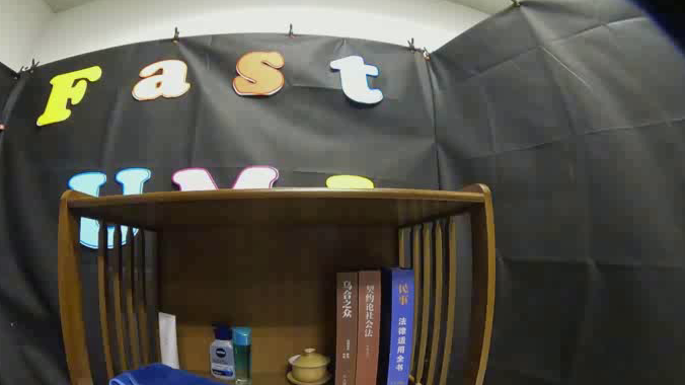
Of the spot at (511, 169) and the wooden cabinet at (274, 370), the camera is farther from the spot at (511, 169).
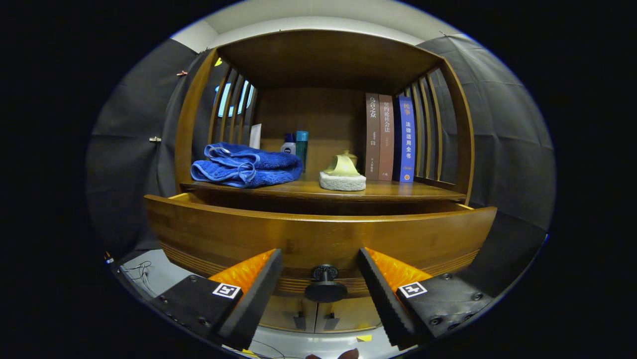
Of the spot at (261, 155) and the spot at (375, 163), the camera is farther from the spot at (375, 163).
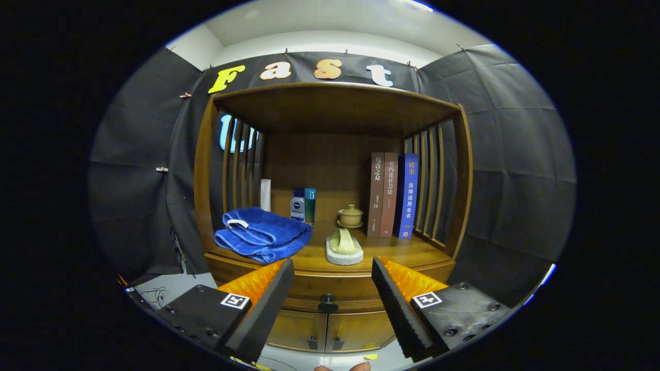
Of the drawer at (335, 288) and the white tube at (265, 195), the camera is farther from the white tube.
